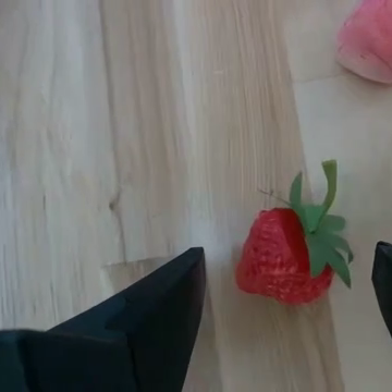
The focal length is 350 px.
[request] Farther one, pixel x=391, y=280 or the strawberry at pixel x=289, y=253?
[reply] the strawberry at pixel x=289, y=253
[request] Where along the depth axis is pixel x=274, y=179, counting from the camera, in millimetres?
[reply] 133 mm
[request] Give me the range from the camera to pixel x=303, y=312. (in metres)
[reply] 0.123 m
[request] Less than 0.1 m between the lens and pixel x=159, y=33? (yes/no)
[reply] no
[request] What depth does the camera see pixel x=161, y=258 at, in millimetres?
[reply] 142 mm
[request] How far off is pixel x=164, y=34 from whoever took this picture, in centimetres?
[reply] 15.6 cm
